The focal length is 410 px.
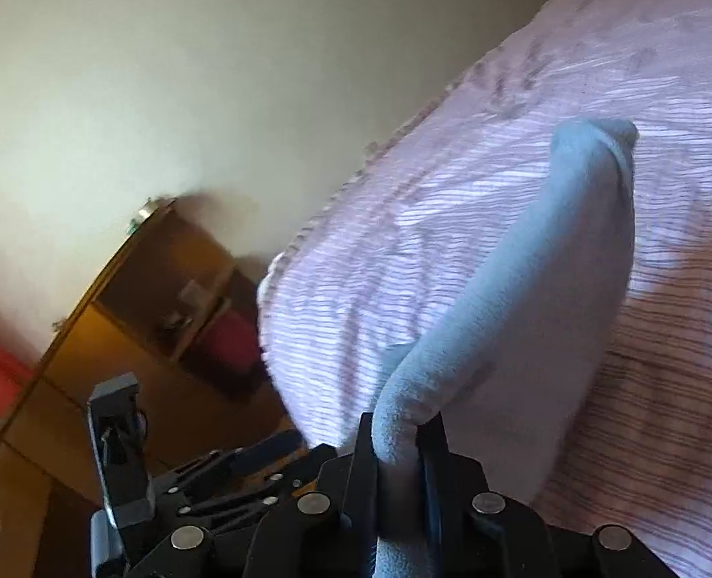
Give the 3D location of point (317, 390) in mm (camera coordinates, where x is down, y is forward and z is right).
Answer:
(110, 433, -43)

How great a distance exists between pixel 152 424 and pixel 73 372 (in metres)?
0.299

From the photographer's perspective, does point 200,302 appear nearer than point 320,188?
Yes

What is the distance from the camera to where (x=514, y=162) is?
40.4 cm

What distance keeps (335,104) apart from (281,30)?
18.24 inches

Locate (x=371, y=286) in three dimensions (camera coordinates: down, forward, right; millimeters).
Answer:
(-3, 437, 17)

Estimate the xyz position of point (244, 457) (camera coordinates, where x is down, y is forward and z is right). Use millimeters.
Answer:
(119, 269, -83)

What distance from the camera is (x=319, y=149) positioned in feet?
5.789

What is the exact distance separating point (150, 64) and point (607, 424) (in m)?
1.904

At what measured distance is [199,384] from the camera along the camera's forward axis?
1.274 metres

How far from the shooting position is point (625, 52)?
0.407 meters

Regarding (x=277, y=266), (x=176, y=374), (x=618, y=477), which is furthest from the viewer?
(x=176, y=374)

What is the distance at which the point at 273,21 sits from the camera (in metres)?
1.592

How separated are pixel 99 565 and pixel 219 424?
124.4 cm

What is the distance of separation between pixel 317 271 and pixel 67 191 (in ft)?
4.700

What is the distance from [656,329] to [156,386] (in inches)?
50.30

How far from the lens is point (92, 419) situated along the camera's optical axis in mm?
170

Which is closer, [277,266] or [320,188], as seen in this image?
[277,266]

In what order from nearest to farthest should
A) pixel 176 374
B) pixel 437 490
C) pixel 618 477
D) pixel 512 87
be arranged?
pixel 437 490, pixel 618 477, pixel 512 87, pixel 176 374

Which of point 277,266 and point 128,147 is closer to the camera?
point 277,266

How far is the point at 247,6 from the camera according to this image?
5.019ft

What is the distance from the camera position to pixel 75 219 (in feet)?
4.472

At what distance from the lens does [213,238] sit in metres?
1.620
